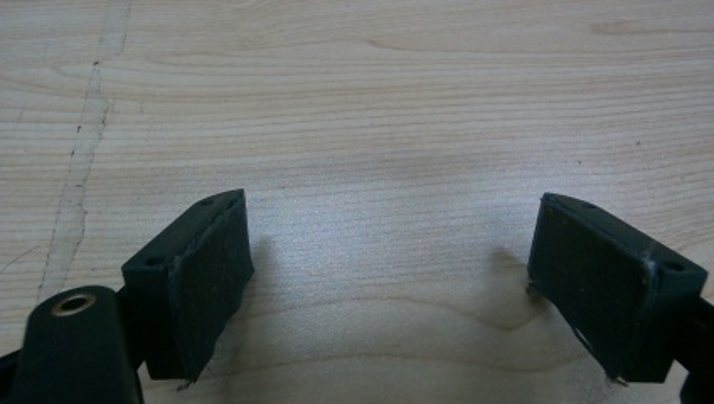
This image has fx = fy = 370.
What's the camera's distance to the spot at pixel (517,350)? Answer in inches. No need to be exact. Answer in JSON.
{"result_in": 5}
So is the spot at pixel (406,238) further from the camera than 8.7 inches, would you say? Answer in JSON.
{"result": false}
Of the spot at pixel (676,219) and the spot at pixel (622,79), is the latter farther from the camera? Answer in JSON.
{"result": true}
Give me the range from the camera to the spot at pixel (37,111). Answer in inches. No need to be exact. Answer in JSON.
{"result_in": 6}
